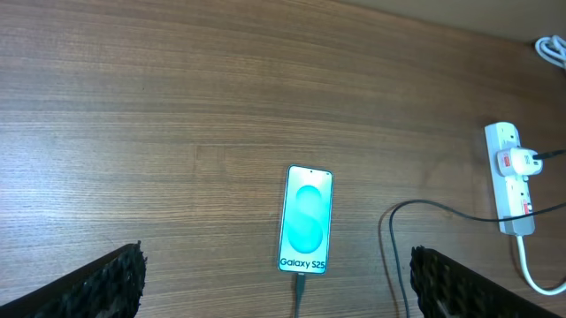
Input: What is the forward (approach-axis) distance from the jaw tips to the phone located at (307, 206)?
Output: Approximately 10.5 inches
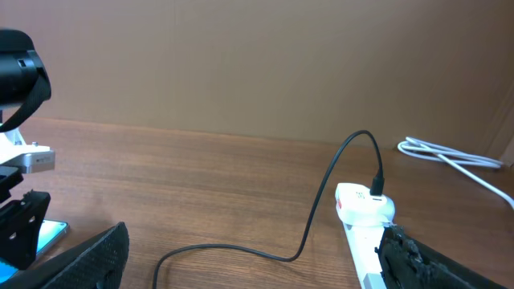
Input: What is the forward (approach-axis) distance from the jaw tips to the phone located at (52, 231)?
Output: Approximately 6.7 inches
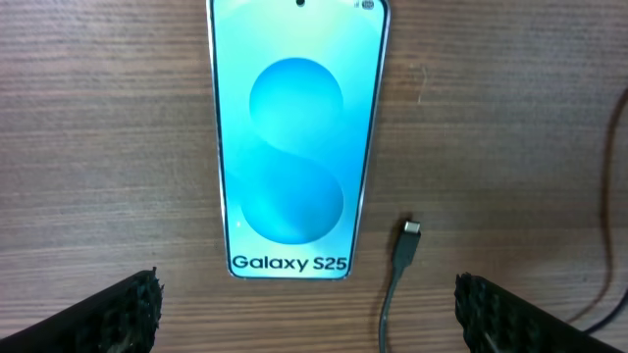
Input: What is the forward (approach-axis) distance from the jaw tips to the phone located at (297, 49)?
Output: Approximately 2.6 inches
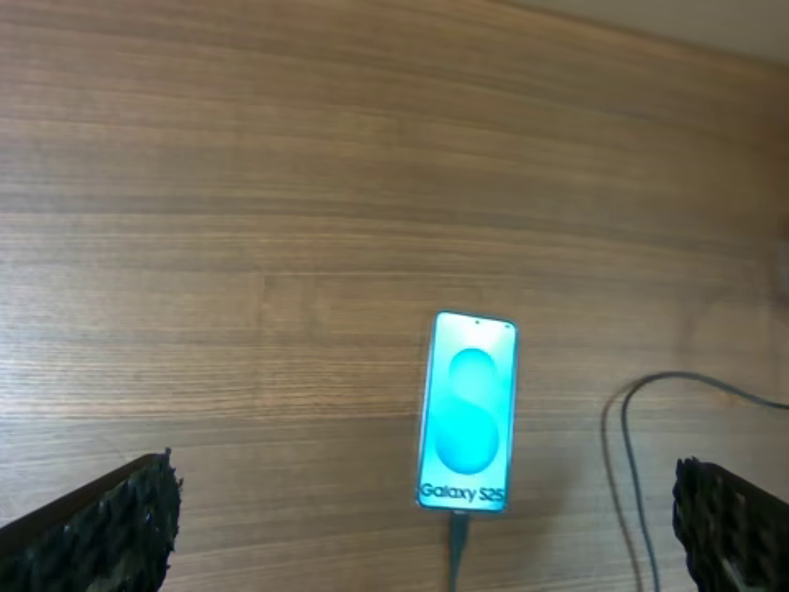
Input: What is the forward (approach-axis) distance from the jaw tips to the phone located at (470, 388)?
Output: Approximately 10.5 inches
